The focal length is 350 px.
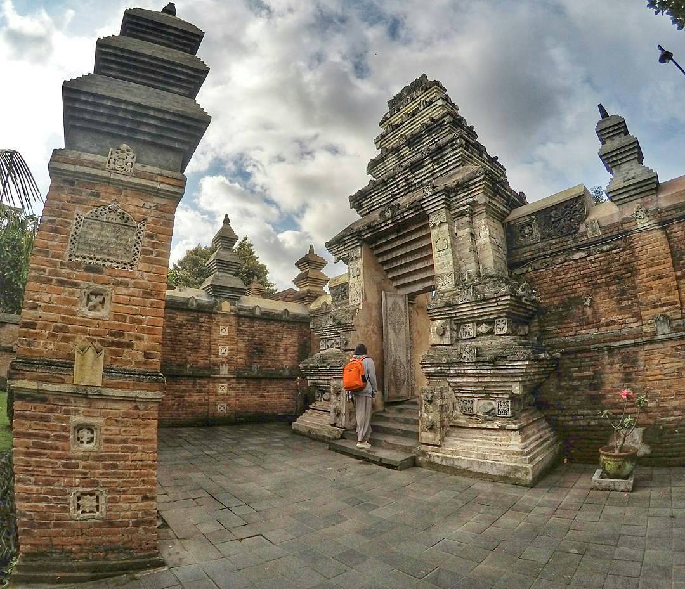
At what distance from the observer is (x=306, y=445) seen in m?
6.83

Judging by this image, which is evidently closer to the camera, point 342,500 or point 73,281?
point 73,281

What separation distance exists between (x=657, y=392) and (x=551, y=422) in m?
1.47

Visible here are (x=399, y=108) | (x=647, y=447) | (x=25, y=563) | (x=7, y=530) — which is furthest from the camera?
(x=399, y=108)

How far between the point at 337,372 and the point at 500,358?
346 cm

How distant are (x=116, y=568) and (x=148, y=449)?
0.81 meters

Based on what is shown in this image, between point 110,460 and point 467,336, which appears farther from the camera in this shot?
point 467,336

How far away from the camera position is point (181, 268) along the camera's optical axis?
23859 mm

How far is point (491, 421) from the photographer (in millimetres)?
5109

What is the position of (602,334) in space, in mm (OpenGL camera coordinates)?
(4005, -615, -5395)

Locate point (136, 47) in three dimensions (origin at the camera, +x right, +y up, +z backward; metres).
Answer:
(-2.07, 2.48, -3.51)

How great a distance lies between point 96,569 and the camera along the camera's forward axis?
2590 millimetres

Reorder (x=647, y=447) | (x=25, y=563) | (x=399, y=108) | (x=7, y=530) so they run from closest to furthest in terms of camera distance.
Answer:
(x=25, y=563)
(x=7, y=530)
(x=647, y=447)
(x=399, y=108)

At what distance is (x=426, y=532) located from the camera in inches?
128

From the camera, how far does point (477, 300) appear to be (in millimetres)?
5727

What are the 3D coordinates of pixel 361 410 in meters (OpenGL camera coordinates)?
(0.33, -2.06, -6.24)

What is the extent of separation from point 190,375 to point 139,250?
258 inches

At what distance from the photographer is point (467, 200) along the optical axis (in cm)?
650

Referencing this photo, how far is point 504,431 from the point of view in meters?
4.95

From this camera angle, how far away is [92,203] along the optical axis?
316cm

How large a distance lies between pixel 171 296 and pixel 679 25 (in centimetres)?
1004

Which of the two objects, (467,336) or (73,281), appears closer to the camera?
(73,281)

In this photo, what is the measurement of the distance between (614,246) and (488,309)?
7.01ft
